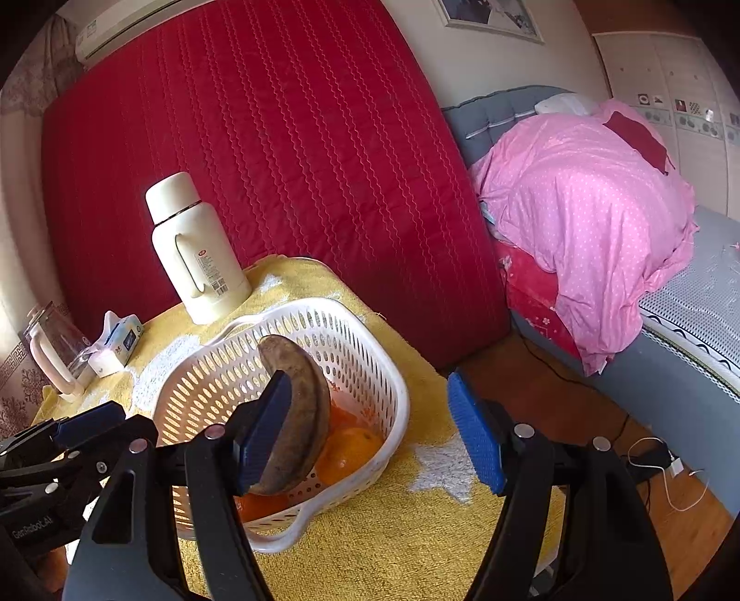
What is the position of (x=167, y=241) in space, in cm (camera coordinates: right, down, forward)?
(-30.0, -9.3, 34.6)

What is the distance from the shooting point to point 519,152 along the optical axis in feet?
3.299

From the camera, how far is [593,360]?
0.678m

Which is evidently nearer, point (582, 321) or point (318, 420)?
point (318, 420)

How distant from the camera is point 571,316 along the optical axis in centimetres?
74.7

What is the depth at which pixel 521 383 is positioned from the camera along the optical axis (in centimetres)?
93.9

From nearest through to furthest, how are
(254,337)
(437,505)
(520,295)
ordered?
(437,505), (254,337), (520,295)

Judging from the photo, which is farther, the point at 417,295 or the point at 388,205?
the point at 417,295

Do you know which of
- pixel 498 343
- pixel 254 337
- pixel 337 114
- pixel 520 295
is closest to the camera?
pixel 254 337

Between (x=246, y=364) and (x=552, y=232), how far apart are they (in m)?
0.950

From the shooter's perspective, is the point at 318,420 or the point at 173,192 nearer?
the point at 318,420

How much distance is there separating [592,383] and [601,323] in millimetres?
249

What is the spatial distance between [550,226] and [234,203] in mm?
1057

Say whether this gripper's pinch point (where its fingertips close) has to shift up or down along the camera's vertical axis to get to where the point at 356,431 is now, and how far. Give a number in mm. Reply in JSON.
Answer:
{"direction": "down", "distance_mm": 35}

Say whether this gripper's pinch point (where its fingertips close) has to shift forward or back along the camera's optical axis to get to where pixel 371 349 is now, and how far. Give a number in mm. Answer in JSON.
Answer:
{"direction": "forward", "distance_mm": 31}

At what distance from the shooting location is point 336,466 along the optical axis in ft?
0.444

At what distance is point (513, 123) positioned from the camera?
1.189 m

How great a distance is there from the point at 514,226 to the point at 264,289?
96.6 centimetres

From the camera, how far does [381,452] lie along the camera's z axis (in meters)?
0.101

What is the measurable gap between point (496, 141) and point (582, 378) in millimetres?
1179

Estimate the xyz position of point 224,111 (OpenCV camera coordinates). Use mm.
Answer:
(-507, -685, 748)

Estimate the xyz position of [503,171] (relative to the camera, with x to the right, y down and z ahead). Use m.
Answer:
(0.600, -0.577, 1.048)

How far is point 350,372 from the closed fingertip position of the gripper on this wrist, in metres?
0.082

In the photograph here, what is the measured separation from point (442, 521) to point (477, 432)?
92 mm

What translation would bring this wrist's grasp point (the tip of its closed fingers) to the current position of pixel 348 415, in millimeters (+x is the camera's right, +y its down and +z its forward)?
(-12, 33, 37)

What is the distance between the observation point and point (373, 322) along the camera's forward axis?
30.7 centimetres

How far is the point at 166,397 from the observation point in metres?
0.172
